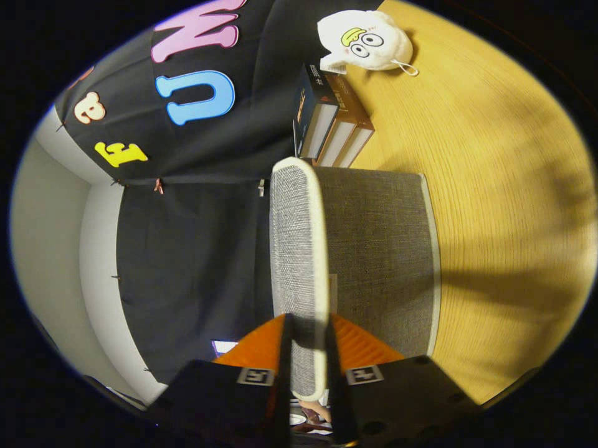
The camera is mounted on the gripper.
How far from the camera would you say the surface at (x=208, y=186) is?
Around 1.200 m.
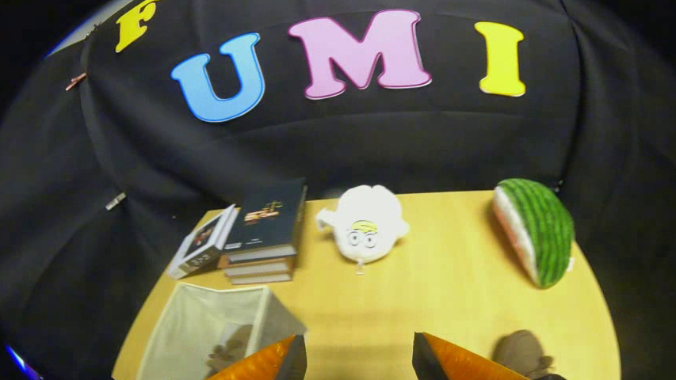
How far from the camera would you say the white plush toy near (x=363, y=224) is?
Around 0.516 m.
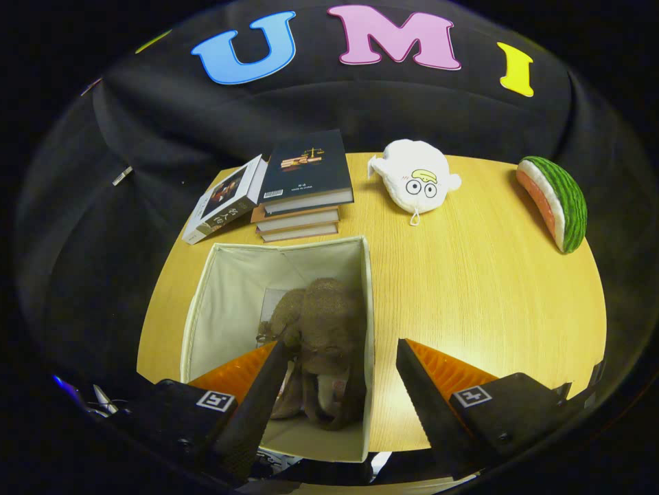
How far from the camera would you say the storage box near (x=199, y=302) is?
Around 0.220 m.
